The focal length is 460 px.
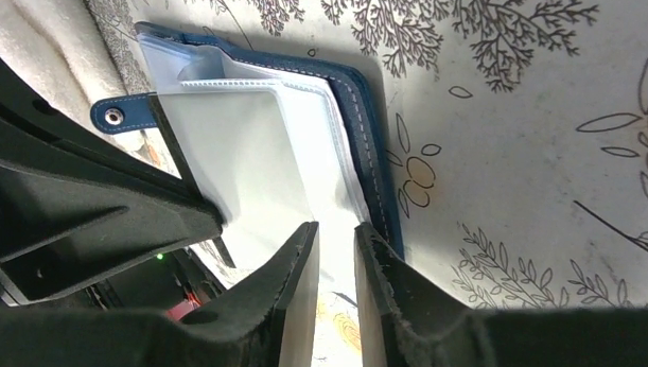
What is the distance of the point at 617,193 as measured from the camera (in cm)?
8.0

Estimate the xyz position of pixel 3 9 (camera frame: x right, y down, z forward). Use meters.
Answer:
(-0.190, -0.103, 0.273)

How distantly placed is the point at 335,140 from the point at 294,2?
0.131 ft

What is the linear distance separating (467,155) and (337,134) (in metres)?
0.039

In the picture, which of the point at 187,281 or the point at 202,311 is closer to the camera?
the point at 202,311

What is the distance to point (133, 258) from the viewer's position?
0.184 metres

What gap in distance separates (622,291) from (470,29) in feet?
0.197

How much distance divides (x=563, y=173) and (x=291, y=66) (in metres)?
0.081

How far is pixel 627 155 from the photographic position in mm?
75

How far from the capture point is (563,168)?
86mm

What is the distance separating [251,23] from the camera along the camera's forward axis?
0.148m

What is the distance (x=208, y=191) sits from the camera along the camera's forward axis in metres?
0.180

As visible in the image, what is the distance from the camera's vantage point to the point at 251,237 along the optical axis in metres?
0.190

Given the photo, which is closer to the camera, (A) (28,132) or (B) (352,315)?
(A) (28,132)

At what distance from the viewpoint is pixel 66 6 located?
279 millimetres

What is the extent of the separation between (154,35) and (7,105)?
67 mm

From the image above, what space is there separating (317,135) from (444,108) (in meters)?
0.047

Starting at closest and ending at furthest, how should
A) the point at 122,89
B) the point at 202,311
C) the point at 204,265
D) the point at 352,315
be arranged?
the point at 202,311, the point at 352,315, the point at 122,89, the point at 204,265

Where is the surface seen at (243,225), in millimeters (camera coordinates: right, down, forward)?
(-32, 17, 187)

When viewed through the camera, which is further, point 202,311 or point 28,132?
point 28,132

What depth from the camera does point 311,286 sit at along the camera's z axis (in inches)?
4.94

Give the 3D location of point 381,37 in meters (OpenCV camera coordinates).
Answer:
(0.013, -0.034, 0.107)

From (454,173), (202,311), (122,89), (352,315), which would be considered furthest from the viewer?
(122,89)
